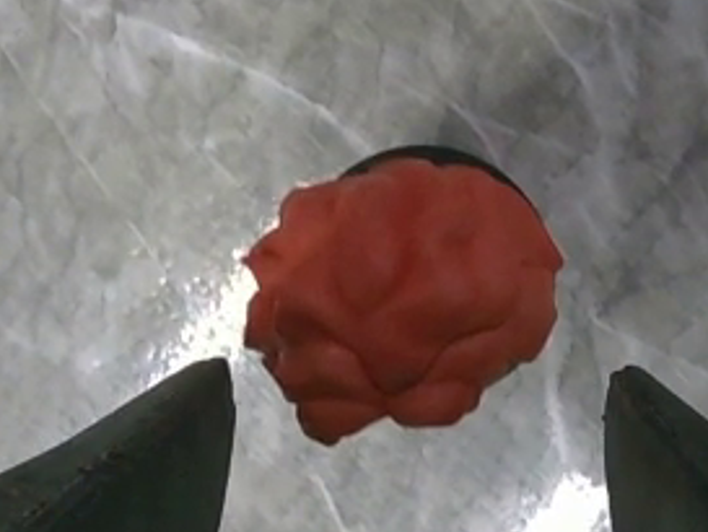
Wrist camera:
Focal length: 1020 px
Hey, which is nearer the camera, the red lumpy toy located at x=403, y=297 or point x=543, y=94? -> The nearer one is the red lumpy toy located at x=403, y=297.
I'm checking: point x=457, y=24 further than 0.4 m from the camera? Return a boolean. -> False
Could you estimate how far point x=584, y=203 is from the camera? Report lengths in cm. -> Roughly 17.6 cm.
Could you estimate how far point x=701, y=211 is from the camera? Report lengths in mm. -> The camera is 171 mm from point x=701, y=211.
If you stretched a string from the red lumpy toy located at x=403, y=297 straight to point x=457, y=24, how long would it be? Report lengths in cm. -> Roughly 6.5 cm in a straight line.
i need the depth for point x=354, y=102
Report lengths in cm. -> Roughly 18.3 cm.
